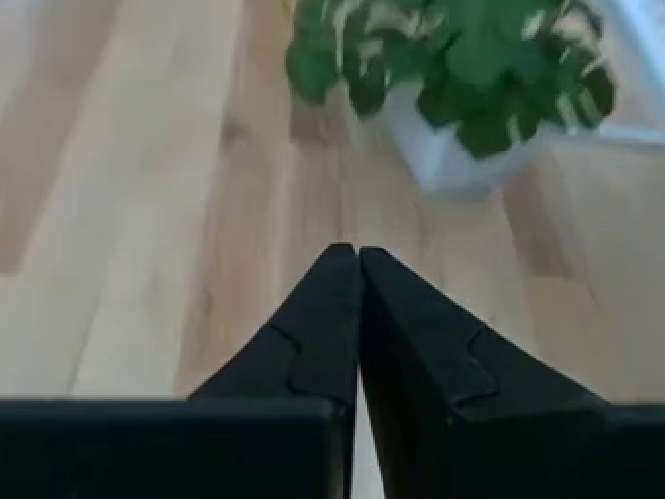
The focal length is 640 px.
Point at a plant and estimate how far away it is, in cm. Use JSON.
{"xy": [477, 32], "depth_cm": 28.6}
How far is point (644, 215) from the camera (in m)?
0.391
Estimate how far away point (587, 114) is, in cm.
30.1
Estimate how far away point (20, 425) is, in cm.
3.5
